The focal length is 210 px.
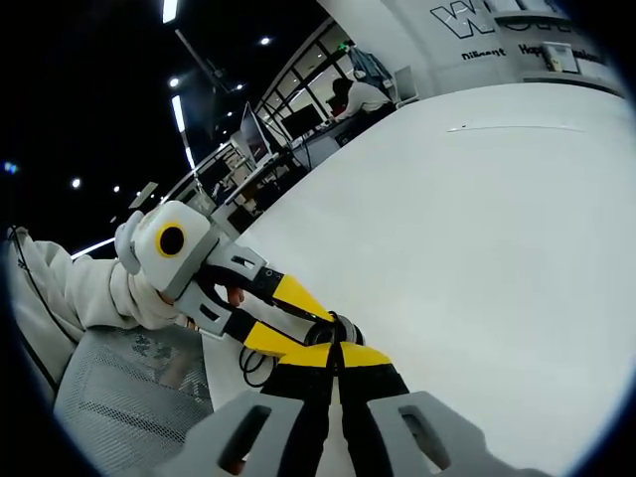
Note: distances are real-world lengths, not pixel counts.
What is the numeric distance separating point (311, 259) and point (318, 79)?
163.87 inches

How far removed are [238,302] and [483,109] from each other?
0.619m

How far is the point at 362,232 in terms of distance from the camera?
0.245 m

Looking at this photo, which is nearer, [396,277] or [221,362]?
[396,277]

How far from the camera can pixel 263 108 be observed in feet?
13.263

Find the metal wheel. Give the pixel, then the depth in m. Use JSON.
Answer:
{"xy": [338, 329], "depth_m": 0.135}

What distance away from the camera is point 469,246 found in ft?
0.459

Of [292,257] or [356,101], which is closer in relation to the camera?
[292,257]

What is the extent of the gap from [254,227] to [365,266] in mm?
446

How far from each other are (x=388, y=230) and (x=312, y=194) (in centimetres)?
29.2

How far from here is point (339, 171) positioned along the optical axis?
1.642 ft

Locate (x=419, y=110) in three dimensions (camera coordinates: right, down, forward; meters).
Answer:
(0.336, -0.488, 0.602)

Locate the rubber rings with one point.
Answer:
(250, 367)

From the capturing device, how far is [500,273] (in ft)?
0.352

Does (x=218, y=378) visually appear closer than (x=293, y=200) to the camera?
Yes

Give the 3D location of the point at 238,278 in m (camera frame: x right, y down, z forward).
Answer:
(-0.074, 0.028, 0.162)

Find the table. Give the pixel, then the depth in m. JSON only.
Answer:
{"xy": [477, 220], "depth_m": 0.152}

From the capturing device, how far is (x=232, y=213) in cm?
353.3

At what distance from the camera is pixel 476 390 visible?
0.069 metres

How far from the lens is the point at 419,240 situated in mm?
179
